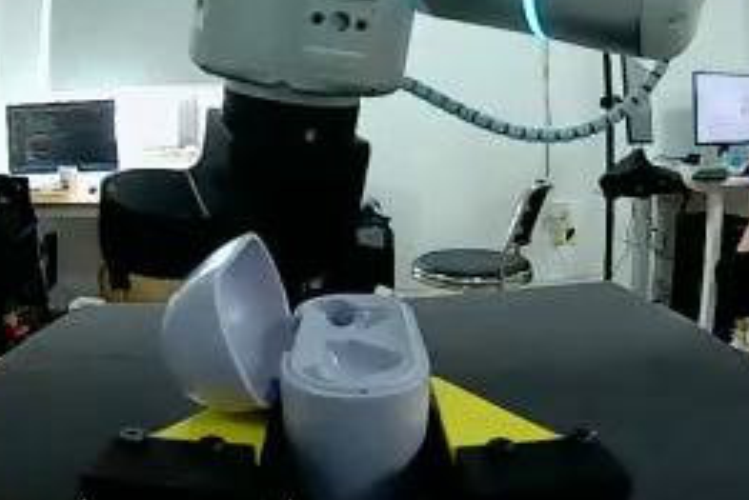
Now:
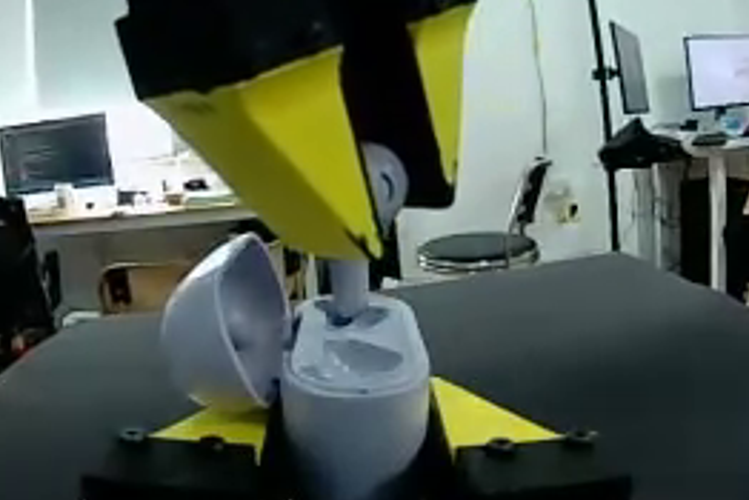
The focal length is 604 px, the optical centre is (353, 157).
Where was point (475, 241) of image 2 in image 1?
[471, 257]
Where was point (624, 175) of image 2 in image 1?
[623, 204]
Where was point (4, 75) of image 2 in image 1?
[17, 54]
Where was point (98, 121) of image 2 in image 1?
[107, 107]
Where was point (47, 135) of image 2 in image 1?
[55, 117]
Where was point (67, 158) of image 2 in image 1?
[73, 141]
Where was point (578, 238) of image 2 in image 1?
[573, 262]
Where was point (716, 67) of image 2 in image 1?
[722, 103]
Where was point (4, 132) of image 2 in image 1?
[13, 110]
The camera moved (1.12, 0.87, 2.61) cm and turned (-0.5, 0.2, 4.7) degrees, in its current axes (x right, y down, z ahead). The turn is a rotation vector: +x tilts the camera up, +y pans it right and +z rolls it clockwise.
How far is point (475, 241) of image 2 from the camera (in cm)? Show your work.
Same point in image 1: (471, 257)
Lens distortion: small
Without the rotation = (471, 257) rotated by (0.5, -0.2, -4.7) degrees = (476, 242)
Parallax in x = 476 - 475 = 1 px, too small to triangulate
Estimated depth ≈ 181.6 cm
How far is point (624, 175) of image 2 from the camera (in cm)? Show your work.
Same point in image 1: (623, 204)
Lens distortion: too large to triangulate
Estimated depth ≈ 271.8 cm
